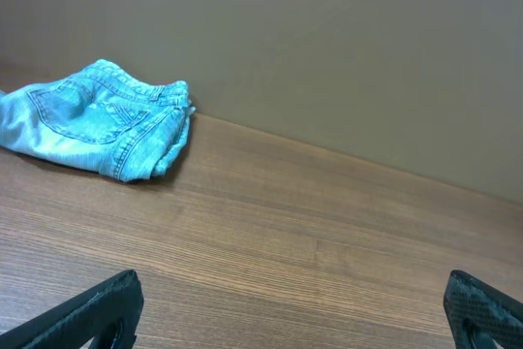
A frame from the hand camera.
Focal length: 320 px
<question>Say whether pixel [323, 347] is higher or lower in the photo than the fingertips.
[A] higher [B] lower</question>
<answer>B</answer>
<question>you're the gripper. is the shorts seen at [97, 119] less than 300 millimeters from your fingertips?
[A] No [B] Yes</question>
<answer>A</answer>
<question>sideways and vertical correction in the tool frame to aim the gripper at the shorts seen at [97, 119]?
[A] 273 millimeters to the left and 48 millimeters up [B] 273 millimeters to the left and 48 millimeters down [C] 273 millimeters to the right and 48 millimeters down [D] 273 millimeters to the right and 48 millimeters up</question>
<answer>B</answer>
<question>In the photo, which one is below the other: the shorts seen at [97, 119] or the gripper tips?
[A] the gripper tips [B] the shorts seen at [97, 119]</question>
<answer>A</answer>
